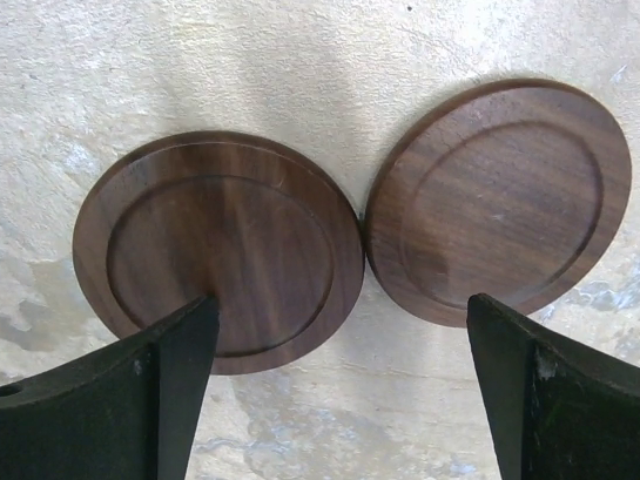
Between the spot at <110, 333> and the spot at <480, 55>, which is further from where the shot was taken?

the spot at <110, 333>

Distance of the spot at <593, 112> from the lens?

13.3 centimetres

Which is at less depth: the spot at <44, 397> or the spot at <176, 373>?

the spot at <44, 397>

The spot at <176, 373> to the spot at <480, 55>, how far?

11.7 centimetres

Measure the spot at <49, 53> to the spot at <196, 366>, straight line.

8.8 centimetres

